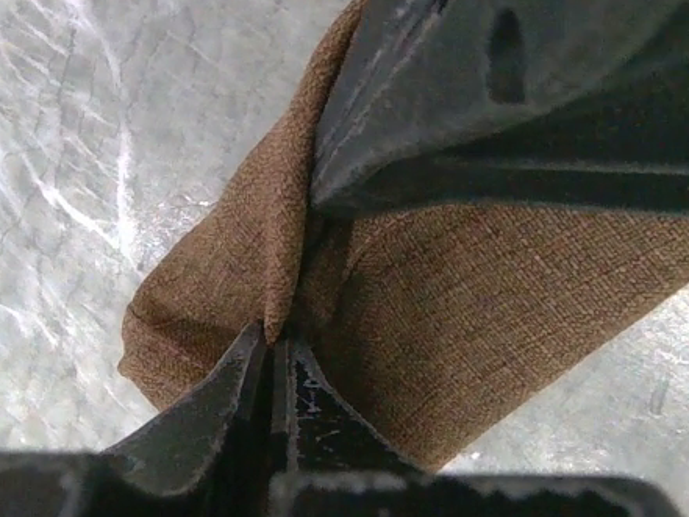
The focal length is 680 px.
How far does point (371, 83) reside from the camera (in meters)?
0.10

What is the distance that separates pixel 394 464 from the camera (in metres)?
0.08

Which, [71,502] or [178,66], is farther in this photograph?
[178,66]

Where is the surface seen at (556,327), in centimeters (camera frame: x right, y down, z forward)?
(4.1, 1.3, 13.5)

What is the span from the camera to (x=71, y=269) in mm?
169

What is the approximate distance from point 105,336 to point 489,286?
0.323ft

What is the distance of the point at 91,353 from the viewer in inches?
6.84

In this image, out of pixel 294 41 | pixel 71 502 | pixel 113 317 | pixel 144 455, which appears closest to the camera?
pixel 71 502

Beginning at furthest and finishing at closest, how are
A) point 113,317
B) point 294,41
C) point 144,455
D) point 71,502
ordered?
1. point 113,317
2. point 294,41
3. point 144,455
4. point 71,502

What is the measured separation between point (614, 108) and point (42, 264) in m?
0.14

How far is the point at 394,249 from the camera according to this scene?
14.2cm

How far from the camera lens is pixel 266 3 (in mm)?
143

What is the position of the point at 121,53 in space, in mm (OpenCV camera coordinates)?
(-51, -47, 152)

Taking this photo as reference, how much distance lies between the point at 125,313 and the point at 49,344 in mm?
33

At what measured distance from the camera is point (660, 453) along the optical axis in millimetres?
150

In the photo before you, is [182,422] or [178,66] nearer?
[182,422]

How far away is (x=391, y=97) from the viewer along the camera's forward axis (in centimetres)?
8.7

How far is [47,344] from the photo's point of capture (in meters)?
0.18

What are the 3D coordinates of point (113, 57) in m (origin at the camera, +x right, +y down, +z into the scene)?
(-0.053, -0.046, 0.152)

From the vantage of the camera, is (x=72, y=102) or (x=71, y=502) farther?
(x=72, y=102)

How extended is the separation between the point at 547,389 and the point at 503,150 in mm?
77

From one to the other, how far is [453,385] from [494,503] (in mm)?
110

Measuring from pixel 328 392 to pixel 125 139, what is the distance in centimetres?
8.8
